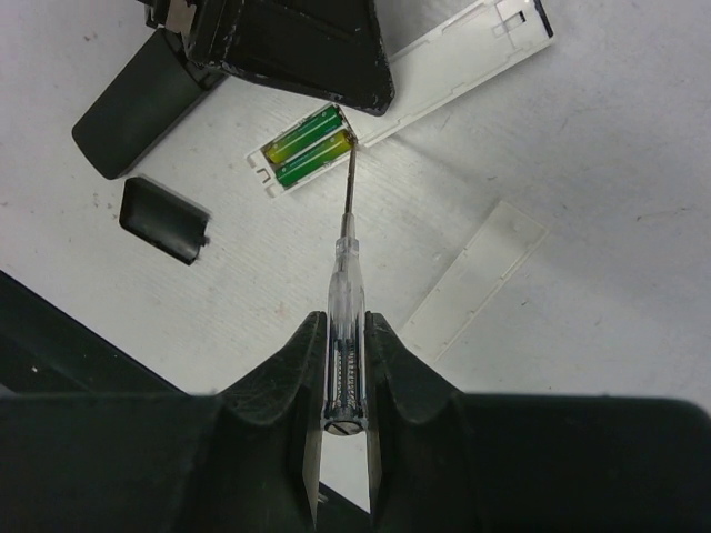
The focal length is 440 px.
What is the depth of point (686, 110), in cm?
18.4
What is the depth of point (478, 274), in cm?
23.8
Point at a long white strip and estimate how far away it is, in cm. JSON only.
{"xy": [509, 233], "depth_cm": 22.4}
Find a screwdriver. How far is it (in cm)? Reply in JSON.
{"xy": [344, 383], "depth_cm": 11.9}
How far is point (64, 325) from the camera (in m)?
0.36
